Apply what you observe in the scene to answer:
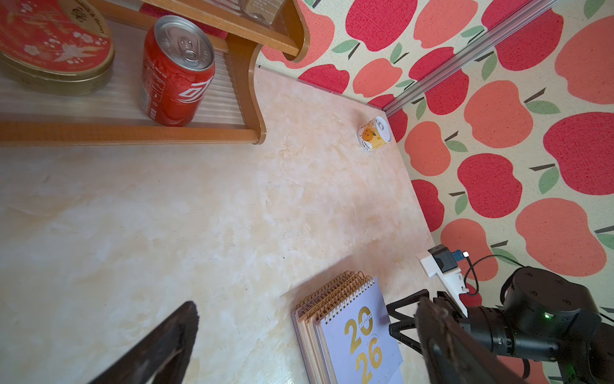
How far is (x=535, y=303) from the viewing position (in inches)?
10.24

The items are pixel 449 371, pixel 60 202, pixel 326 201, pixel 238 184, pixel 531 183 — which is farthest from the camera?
pixel 531 183

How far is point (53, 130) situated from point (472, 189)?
3.011 ft

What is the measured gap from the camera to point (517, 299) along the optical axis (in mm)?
279

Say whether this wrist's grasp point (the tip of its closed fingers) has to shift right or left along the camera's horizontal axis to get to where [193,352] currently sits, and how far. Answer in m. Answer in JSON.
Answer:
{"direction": "left", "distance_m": 0.120}

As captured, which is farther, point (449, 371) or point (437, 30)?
point (437, 30)

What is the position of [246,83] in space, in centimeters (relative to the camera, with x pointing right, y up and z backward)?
(-9.4, 16.3, -35.5)

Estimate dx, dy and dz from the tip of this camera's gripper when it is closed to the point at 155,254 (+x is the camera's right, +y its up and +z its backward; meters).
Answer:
(-0.165, -0.019, -0.144)

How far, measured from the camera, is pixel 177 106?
9.77 inches

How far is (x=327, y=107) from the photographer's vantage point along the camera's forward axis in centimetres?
56.8

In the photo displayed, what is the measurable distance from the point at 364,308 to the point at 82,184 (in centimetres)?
39.4

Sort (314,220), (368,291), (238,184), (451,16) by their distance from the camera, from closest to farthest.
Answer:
(238,184), (368,291), (314,220), (451,16)

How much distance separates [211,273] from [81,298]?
0.115 m

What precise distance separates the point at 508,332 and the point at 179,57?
501mm

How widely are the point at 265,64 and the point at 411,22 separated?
368mm

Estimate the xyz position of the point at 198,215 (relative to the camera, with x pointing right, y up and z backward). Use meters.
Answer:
(-0.138, -0.034, -0.281)

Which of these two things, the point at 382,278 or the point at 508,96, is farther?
the point at 508,96

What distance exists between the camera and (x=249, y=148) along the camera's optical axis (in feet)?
1.206

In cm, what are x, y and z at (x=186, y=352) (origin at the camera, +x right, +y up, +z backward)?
(-4.7, -6.2, -8.7)

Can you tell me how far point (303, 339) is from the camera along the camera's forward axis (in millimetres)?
300

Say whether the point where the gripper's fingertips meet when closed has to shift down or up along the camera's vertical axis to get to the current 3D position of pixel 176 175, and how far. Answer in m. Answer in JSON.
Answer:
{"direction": "up", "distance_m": 0.067}

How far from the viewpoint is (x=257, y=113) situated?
349mm

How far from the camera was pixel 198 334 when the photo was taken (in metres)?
0.240

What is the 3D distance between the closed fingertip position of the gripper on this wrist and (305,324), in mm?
237

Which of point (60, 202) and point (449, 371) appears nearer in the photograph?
point (449, 371)

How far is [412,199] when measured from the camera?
2.347 ft

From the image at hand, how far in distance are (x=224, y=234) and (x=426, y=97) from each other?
81.5cm
